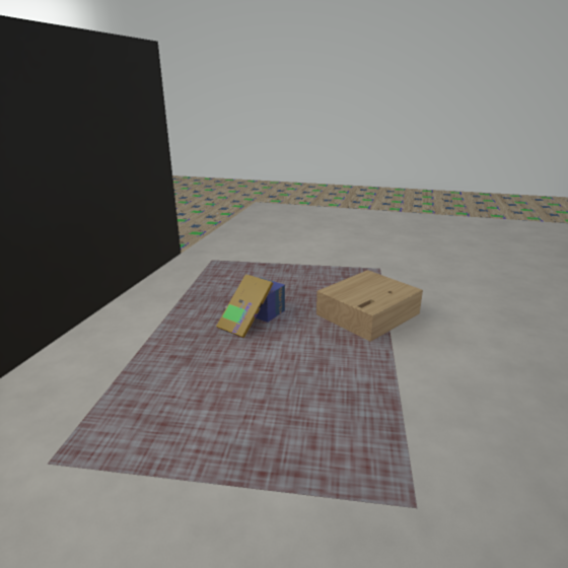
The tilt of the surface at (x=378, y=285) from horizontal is 0 degrees.
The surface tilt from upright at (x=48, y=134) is 0 degrees.
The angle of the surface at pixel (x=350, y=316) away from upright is 0 degrees.
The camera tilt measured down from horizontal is 25 degrees.
